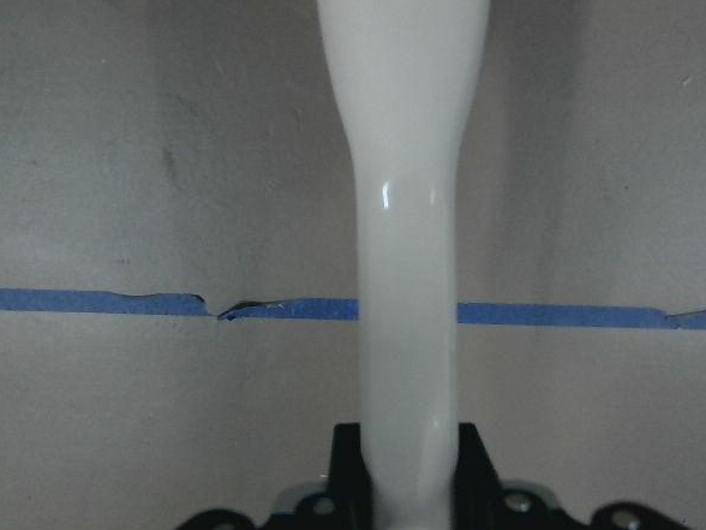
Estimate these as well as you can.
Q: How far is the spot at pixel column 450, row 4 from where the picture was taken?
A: Around 12.8 cm.
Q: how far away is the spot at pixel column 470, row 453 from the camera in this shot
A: The spot at pixel column 470, row 453 sits about 13.9 cm away.
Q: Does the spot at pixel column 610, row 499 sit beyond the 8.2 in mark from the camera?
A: yep
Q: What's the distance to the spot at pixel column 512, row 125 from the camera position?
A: It's roughly 19.9 cm from the lens.
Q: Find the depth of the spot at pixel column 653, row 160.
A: That's 20.5 cm.
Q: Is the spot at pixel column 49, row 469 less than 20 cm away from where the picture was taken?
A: nope
